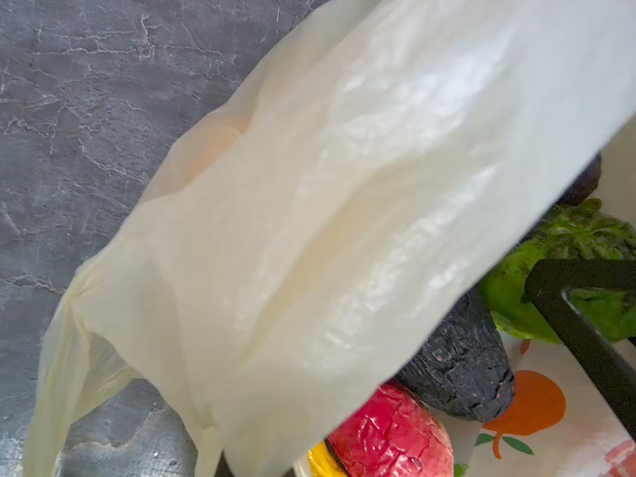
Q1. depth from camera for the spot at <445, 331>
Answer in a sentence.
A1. From the lens, the spot at <445, 331> is about 15 centimeters away.

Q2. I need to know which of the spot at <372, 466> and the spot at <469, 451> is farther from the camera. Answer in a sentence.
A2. Measured from the camera, the farther of the spot at <372, 466> and the spot at <469, 451> is the spot at <469, 451>.

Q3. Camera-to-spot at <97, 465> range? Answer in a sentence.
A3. The camera sees the spot at <97, 465> at a depth of 13 centimeters.

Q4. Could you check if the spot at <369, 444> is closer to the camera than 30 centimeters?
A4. Yes

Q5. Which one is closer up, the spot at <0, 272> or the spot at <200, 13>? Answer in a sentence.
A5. When the spot at <0, 272> and the spot at <200, 13> are compared by distance to the camera, the closer is the spot at <0, 272>.

